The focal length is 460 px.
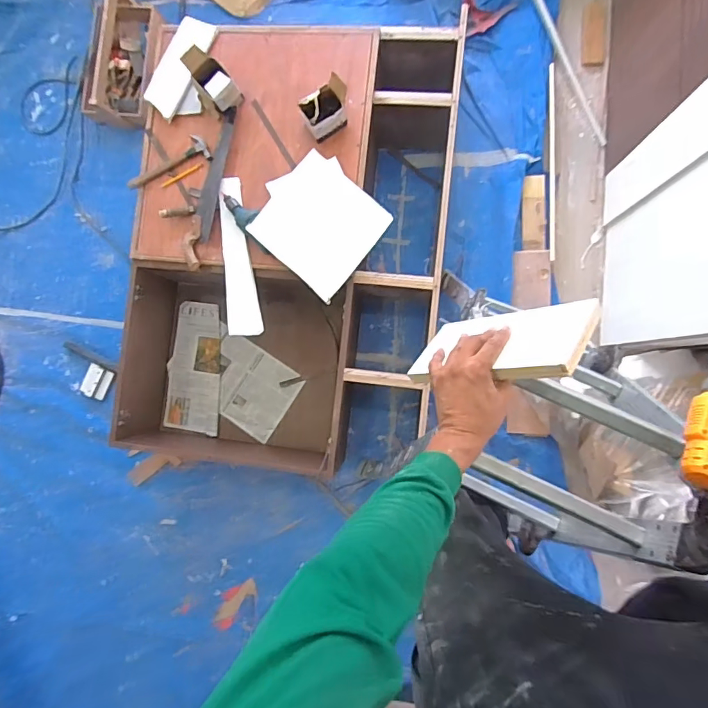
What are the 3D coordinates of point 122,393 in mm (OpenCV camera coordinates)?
(-824, 141, 1611)

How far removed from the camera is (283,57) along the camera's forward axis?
149.5cm

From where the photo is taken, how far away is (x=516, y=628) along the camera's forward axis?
58.6cm

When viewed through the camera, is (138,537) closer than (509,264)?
No

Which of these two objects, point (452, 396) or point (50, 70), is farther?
point (50, 70)

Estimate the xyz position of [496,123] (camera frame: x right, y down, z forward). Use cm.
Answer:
(54.6, -88.8, 174.8)

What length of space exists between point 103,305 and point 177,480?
31.06 inches

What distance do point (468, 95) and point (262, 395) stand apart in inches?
56.06

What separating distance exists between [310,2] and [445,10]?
0.538 meters

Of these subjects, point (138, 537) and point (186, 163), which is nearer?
point (186, 163)

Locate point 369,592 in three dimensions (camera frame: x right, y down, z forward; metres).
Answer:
(0.013, 0.200, 0.388)

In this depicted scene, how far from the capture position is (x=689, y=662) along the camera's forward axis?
0.560 m

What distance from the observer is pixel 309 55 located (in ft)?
4.875

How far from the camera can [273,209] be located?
1.454 metres

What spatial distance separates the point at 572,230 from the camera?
1722mm

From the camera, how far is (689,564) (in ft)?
2.009

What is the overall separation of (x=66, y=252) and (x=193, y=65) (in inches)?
39.17

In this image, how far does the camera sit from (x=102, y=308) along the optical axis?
1.856 metres

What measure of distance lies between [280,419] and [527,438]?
939 mm

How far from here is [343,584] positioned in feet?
1.233

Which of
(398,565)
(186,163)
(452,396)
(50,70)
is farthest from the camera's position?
(50,70)

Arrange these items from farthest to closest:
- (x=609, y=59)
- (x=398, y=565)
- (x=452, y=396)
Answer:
(x=609, y=59) > (x=452, y=396) > (x=398, y=565)

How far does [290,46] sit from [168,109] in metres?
0.456
